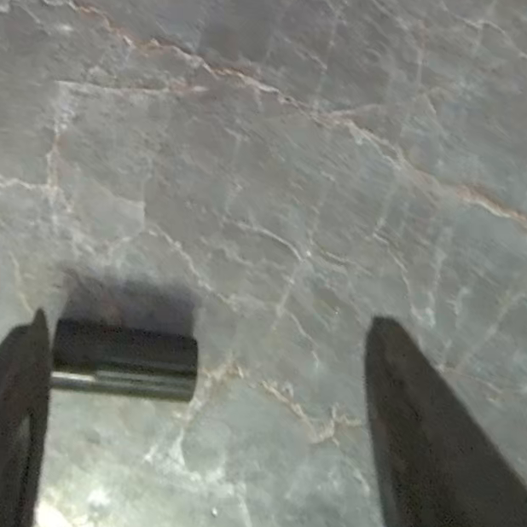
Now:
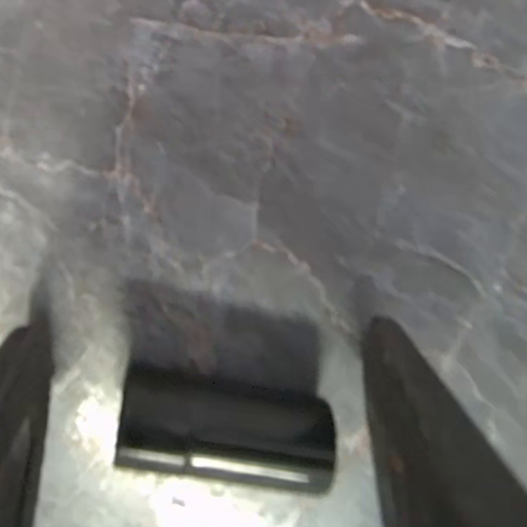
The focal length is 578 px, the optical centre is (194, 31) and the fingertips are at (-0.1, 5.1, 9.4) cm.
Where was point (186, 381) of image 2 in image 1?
[98, 333]
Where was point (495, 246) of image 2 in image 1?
[304, 224]
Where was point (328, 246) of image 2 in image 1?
[193, 230]
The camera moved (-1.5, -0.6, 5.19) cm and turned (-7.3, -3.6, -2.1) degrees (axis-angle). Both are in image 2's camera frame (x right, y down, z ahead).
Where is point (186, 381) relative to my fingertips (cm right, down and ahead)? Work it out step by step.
Match in image 1: (98, 333)
Lens distortion: small
With the camera's turn undone = (98, 333) rotated by (7.3, 3.6, 2.1) degrees = (130, 240)
Disparity in y = 240 − 381 = -141 px
Pixels from centre = 240 − 31 = 209 px
Depth = (focal length × move down − pixels from centre × move ahead) ÷ disparity = (578 × (-0.6) − 209 × 5.19) ÷ (-141) = (-346.8 − 1084.71) ÷ (-141) = -1431.51 ÷ (-141) = 10.2 cm
Right of the camera ≈ -0.1 cm
Down from the camera ≈ 5.8 cm
Offset = (right, down, depth) − fingertips = (-0.1, 5.8, 10.2) − (-0.1, 5.1, 9.4) = (0.0, 0.7, 0.8) cm
Would the fingertips close on that exact spot? yes
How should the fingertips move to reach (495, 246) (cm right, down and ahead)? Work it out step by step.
Match in image 1: (304, 224)
Lens distortion: small
With the camera's turn undone = (304, 224) rotated by (7.3, 3.6, 2.1) degrees = (332, 151)
Disparity in x = 332 − 495 = -163 px
Pixels from centre = 332 − 194 = 138 px
Depth = (focal length × move right − pixels from centre × move ahead) ÷ disparity = (578 × (-1.5) − 138 × 5.19) ÷ (-163) = (-867 − 716.22) ÷ (-163) = -1583.22 ÷ (-163) = 9.7 cm
Right of the camera ≈ 5.0 cm
Down from the camera ≈ 3.4 cm
Offset = (right, down, depth) − fingertips = (5.0, 3.4, 9.7) − (-0.1, 5.1, 9.4) = (5.1, -1.7, 0.3) cm
Would the fingertips close on that exact spot? no
